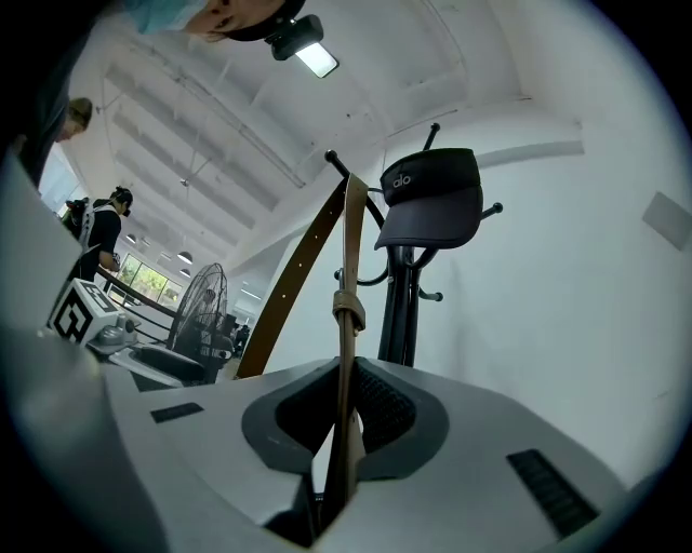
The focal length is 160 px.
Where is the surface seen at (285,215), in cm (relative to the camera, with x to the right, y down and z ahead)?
(-84.2, -84.5, 207.4)

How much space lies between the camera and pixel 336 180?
1551 millimetres

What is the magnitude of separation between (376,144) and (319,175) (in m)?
0.984

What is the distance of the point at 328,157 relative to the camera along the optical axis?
240 millimetres

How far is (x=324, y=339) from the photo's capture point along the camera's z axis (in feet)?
2.271

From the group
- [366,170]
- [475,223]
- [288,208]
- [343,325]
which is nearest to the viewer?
[343,325]

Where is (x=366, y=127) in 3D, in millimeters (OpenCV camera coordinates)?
(202, -1662, 1438)

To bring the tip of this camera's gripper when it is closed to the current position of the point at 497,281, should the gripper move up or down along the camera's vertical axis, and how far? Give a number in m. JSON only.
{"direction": "up", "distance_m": 0.041}

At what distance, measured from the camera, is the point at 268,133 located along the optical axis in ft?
5.444

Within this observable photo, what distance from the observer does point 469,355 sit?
35.1 cm

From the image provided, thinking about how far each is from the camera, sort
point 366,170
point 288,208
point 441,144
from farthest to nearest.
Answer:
point 288,208, point 366,170, point 441,144

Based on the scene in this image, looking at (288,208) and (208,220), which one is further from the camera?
(208,220)

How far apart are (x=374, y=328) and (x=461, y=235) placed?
1.597 feet

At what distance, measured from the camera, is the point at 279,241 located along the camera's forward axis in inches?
66.99

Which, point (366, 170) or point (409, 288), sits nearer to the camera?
point (409, 288)

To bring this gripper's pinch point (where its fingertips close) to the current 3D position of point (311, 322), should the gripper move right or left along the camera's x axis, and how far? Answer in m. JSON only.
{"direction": "left", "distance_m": 0.175}

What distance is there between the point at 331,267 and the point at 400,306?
731mm

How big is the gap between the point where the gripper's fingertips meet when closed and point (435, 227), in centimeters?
14.9

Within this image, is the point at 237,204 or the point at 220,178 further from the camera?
the point at 237,204

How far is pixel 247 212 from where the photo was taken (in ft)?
10.501

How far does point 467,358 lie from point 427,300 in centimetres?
21.1

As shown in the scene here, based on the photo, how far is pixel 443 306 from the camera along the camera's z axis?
46.3 cm

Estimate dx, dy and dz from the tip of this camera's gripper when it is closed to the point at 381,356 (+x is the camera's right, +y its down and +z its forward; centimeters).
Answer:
(5.3, 5.8, 10.6)

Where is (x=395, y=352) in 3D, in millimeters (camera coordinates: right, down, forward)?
(64, 102, 206)

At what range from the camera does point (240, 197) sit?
9.216 ft

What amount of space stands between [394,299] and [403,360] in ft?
0.287

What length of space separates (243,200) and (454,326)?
3.894 metres
